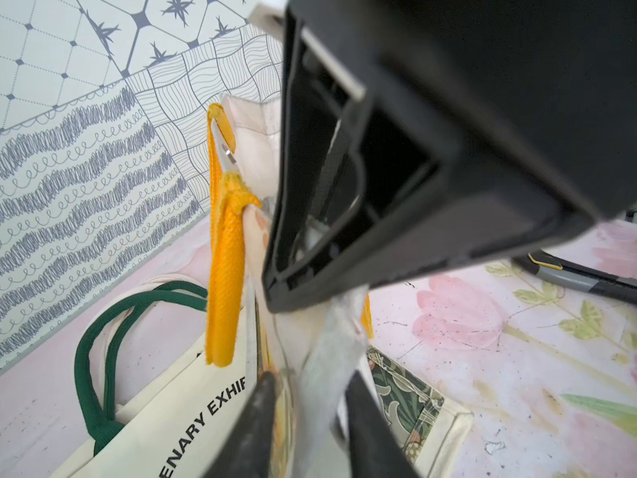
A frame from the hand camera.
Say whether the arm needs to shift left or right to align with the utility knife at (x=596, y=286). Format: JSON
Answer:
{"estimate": "right"}
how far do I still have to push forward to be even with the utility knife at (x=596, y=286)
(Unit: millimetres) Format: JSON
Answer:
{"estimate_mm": 191}
